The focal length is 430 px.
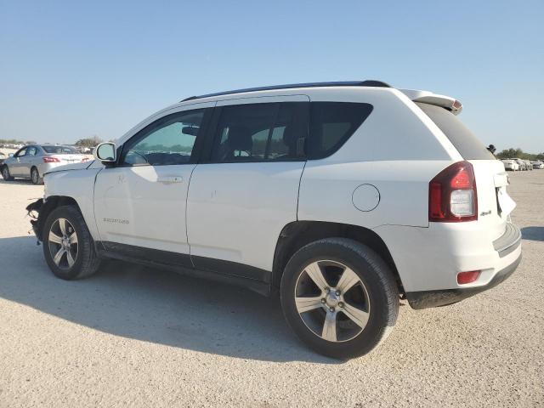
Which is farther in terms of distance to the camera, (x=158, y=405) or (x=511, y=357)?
(x=511, y=357)

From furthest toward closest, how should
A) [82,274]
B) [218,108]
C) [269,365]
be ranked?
[82,274] → [218,108] → [269,365]

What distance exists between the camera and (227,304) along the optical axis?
4.11m

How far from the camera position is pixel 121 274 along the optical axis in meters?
5.05

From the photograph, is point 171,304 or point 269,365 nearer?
point 269,365

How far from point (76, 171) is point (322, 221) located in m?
3.08

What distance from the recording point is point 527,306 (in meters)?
4.03

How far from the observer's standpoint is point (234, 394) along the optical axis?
8.40 feet

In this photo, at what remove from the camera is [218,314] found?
3.84 m

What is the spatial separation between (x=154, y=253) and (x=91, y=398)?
5.44ft

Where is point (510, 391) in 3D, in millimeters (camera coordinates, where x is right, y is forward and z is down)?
(1422, 2594, 1118)

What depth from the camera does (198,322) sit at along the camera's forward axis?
12.0 ft

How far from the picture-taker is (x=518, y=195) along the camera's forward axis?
54.4ft

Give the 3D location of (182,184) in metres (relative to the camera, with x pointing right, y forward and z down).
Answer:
(-0.77, 3.73, -0.16)

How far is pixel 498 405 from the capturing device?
245cm

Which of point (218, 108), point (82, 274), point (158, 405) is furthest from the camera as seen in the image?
point (82, 274)

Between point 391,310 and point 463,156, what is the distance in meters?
1.10

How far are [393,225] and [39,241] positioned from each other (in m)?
4.38

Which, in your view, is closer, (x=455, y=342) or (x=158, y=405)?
(x=158, y=405)

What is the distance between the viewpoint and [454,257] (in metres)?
2.64

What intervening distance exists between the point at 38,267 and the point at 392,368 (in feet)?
14.2

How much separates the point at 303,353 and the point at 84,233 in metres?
2.74

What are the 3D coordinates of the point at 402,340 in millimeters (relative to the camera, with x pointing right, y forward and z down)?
(995, 3316, 1041)
